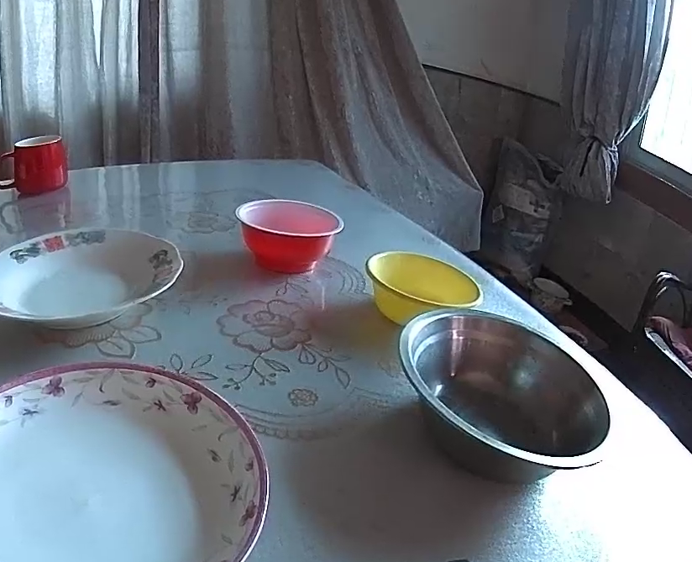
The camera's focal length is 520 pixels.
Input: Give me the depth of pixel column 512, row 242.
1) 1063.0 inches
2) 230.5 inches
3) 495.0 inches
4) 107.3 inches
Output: 4
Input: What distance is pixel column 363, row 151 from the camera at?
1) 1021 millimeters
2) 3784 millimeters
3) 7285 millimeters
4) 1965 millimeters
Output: 4
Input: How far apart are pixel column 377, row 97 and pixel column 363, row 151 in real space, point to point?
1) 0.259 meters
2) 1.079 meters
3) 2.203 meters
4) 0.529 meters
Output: 1
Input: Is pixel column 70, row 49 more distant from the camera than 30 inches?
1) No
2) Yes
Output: 2
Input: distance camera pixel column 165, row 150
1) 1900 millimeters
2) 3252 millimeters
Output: 1
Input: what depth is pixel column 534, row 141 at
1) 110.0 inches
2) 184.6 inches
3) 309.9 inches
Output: 1
